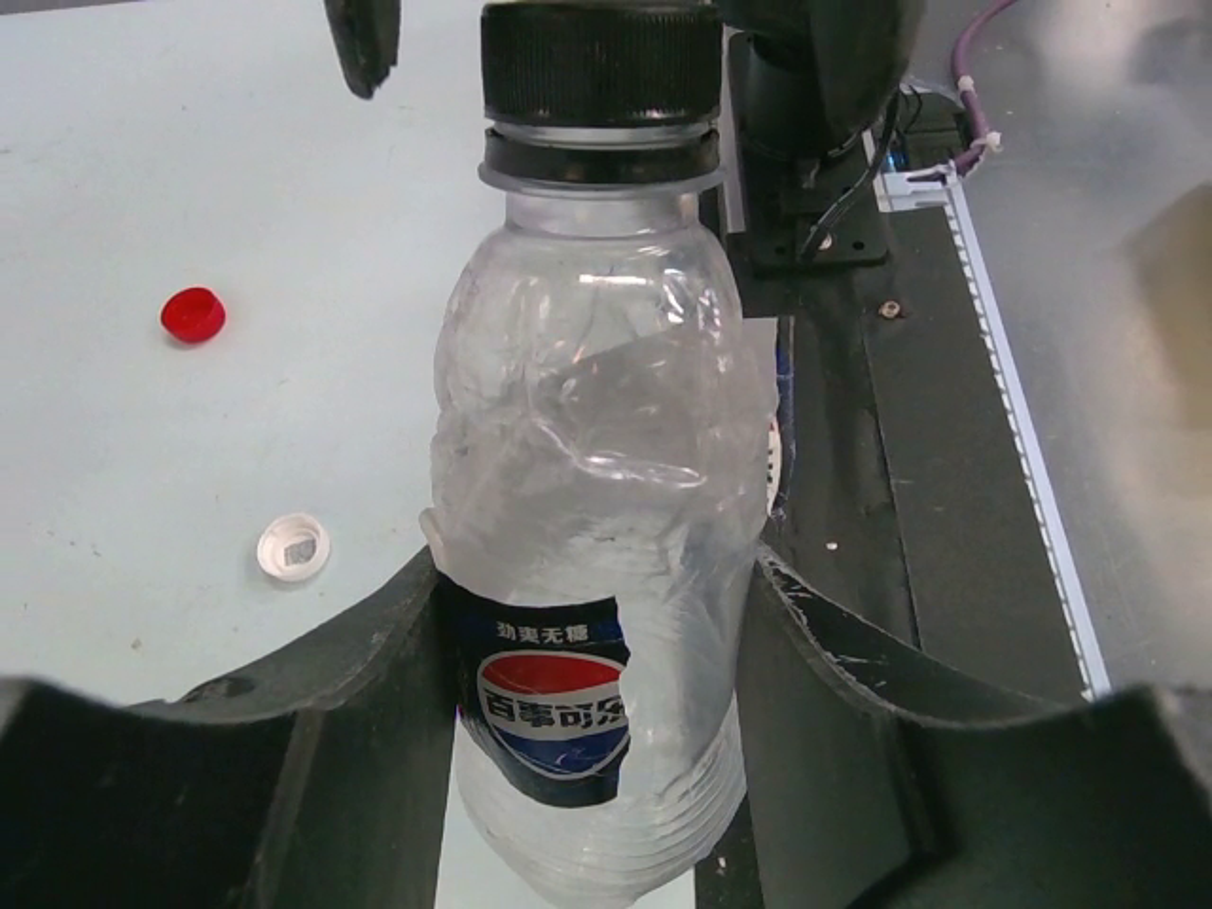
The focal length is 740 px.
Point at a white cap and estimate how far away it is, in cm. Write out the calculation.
Pixel: (292, 548)
Edge pixels: (258, 547), (330, 547)
Size in pixels = 330 - 258 = 72 px
Actual size ~ 3.4 cm
Distance from the camera = focal length * actual size / size in pixels = 740 * 3.4 / 72 = 34.9 cm
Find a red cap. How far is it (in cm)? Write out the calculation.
Pixel: (192, 317)
Edge pixels: (173, 336), (214, 294)
Size in pixels = sqrt((214 - 173)**2 + (336 - 294)**2) = 59 px
Actual size ~ 3.2 cm
Distance from the camera = focal length * actual size / size in pixels = 740 * 3.2 / 59 = 40.1 cm
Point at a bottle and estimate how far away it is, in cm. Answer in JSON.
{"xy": [595, 519], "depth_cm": 10.0}
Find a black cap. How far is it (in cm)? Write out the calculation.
Pixel: (603, 65)
Edge pixels: (481, 64), (720, 64)
Size in pixels = 720 - 481 = 239 px
Actual size ~ 2.9 cm
Distance from the camera = focal length * actual size / size in pixels = 740 * 2.9 / 239 = 9.0 cm
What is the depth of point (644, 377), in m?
0.097
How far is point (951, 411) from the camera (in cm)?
34.0
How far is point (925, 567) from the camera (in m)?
0.308
